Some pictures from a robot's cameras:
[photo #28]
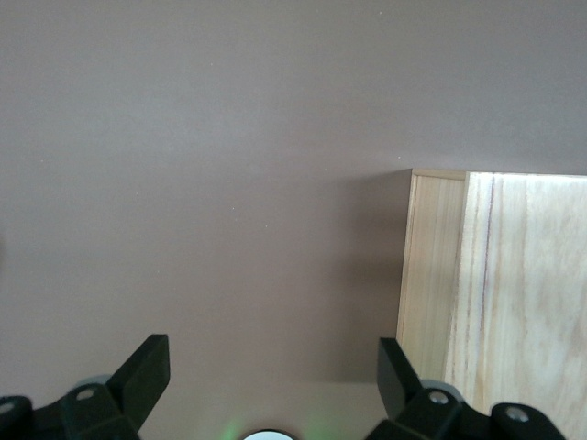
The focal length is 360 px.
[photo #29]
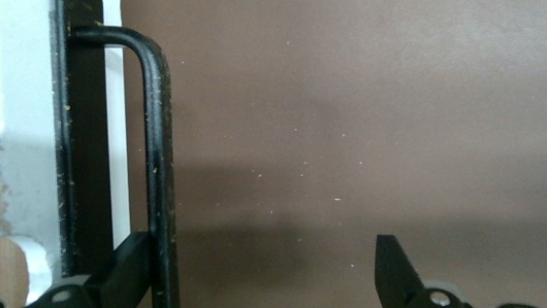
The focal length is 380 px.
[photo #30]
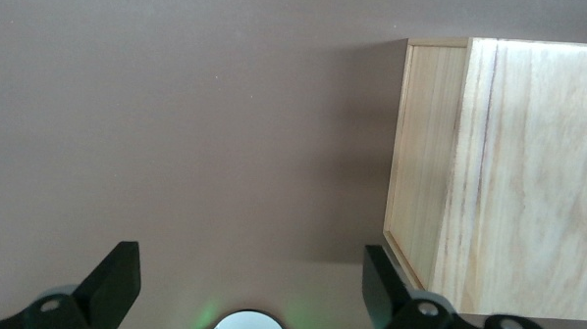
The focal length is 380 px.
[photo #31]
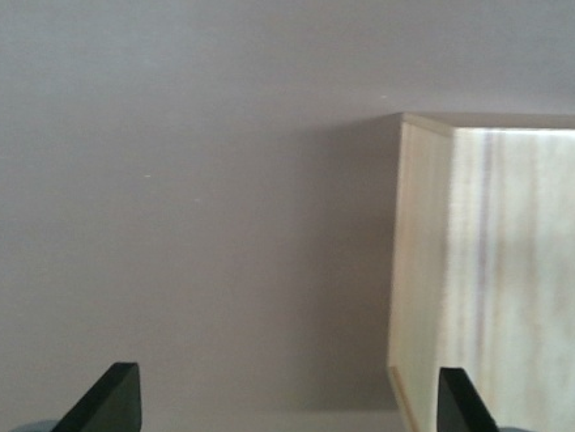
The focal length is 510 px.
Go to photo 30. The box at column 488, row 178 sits 38.2 centimeters from the gripper's fingertips.
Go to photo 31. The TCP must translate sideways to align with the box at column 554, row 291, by 21.6 centimeters to the right.
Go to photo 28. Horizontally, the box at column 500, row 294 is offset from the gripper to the right.
